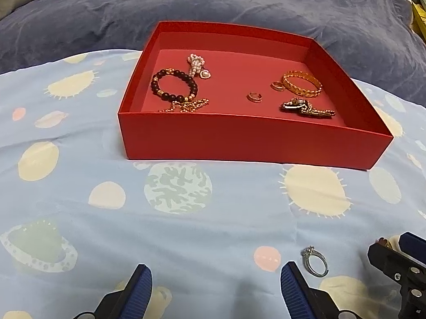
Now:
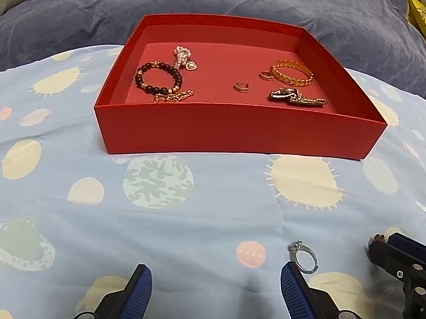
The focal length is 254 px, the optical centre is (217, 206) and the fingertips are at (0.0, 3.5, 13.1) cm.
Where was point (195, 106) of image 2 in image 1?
[213, 116]
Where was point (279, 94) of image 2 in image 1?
[290, 105]
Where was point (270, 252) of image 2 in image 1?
[285, 257]
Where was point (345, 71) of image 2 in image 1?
[353, 82]
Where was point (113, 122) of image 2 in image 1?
[135, 129]
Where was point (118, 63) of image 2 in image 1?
[137, 70]
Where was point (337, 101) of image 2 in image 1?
[345, 113]
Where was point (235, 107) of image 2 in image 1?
[250, 118]
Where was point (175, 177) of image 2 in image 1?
[195, 184]
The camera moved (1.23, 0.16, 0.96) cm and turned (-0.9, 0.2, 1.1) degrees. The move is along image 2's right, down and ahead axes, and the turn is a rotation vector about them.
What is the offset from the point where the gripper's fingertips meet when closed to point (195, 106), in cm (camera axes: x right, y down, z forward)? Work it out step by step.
In image 1: (213, 116)
Lens distortion: too large to triangulate
Depth ≈ 16.0 cm
Right of the camera ≈ -1.5 cm
Down from the camera ≈ -6.7 cm
From the fingertips = (right, down, depth) - fingertips = (-1.5, -6.7, 16.0) - (0.0, 3.5, 13.1) = (-1.5, -10.2, 2.9) cm
Between the fingers? no
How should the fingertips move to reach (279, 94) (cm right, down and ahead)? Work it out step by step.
In image 1: (290, 105)
Lens distortion: too large to triangulate
Depth ≈ 24.6 cm
Right of the camera ≈ 6.6 cm
Down from the camera ≈ -11.9 cm
From the fingertips = (right, down, depth) - fingertips = (6.6, -11.9, 24.6) - (0.0, 3.5, 13.1) = (6.6, -15.4, 11.5) cm
Between the fingers? no
